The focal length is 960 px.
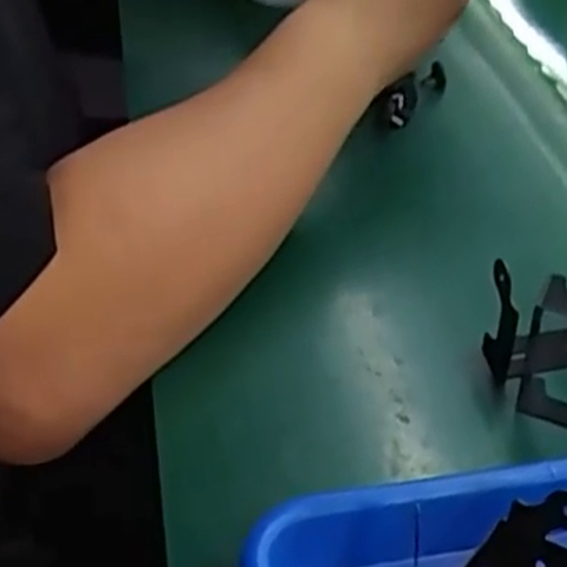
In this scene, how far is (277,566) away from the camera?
337mm

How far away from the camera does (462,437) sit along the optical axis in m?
0.416

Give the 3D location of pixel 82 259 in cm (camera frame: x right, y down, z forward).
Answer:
(-7.9, -0.9, 38.5)

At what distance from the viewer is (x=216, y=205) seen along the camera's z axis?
16.57 inches

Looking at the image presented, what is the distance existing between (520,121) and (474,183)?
0.215 ft

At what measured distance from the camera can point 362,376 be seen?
0.434 meters

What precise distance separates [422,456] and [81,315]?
152mm

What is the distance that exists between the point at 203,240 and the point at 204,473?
0.100m

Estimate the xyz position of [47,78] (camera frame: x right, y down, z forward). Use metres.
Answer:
(-0.166, -0.144, 0.700)

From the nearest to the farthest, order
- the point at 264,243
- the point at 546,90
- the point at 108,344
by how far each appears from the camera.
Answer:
the point at 108,344 < the point at 264,243 < the point at 546,90

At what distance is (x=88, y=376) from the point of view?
395 mm

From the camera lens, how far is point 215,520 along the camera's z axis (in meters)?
0.378

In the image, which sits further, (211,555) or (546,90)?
(546,90)

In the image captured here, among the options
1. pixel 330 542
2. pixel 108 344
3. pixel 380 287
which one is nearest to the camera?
pixel 330 542

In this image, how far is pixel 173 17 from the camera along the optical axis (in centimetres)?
78.7

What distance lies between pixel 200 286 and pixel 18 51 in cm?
30.6

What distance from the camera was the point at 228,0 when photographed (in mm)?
814

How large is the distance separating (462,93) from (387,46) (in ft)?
0.474

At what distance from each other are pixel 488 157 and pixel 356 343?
0.612 feet

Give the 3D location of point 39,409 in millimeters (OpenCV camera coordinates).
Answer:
(-99, 51, 394)

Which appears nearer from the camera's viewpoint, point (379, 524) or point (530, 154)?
point (379, 524)

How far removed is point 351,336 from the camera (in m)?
0.471

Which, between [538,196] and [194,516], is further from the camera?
[538,196]
